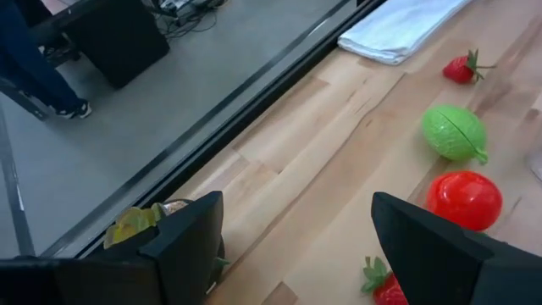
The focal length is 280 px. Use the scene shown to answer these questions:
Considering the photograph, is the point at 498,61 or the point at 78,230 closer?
the point at 498,61

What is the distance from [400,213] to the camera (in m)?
0.09

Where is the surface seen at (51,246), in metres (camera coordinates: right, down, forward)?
(-1.187, 0.485, 1.449)

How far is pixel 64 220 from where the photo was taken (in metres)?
1.54

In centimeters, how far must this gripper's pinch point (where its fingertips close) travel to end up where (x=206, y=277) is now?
4.3

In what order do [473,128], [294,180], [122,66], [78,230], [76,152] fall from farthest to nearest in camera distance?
[122,66] → [76,152] → [78,230] → [294,180] → [473,128]

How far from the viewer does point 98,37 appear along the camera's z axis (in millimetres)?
1910

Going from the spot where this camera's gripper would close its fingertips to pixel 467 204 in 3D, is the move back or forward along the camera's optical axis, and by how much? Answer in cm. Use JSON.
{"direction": "forward", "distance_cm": 11.3}

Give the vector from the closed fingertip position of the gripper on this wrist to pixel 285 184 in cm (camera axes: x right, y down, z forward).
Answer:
(0.5, 1.5, 21.6)

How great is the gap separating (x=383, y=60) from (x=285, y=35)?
1.90m

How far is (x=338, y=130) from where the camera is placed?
1.155 feet

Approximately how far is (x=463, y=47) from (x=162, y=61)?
2.40 meters

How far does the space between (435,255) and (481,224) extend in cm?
20.1

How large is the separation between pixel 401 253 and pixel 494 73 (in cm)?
37.5

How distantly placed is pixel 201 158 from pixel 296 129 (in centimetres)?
13.4

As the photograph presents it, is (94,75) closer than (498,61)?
No

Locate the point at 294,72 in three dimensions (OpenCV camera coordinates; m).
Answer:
(0.032, -0.128, 0.423)

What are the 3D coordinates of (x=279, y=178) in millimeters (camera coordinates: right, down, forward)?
(8, 28, 333)

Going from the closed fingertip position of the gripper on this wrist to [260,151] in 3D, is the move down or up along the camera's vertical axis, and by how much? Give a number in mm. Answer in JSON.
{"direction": "up", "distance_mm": 25}

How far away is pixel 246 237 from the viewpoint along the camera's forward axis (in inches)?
11.75

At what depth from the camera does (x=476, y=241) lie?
0.07 metres

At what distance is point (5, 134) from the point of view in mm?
2213

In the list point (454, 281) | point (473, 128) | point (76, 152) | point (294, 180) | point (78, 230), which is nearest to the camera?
point (454, 281)

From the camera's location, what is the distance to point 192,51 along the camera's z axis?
232.5 centimetres

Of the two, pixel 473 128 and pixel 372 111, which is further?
pixel 372 111

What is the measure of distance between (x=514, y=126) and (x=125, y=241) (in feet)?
1.24

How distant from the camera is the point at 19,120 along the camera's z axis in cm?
236.3
